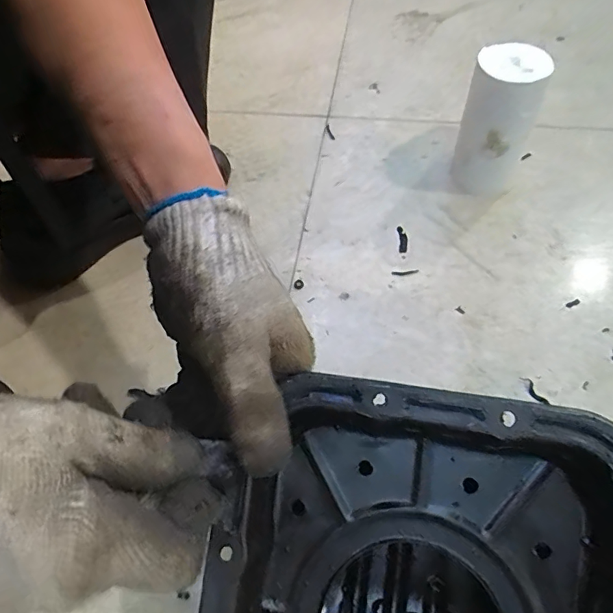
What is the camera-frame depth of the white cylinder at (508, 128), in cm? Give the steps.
Edges: (521, 43), (482, 195)
Real size across the line of sight ≈ 17.4 cm
Size in pixels = sqrt((521 - 482)^2 + (195 - 43)^2) = 157 px
Focal length ≈ 480 px
Depth = focal length * real size / size in pixels = 480 * 17.4 / 157 = 53.2 cm
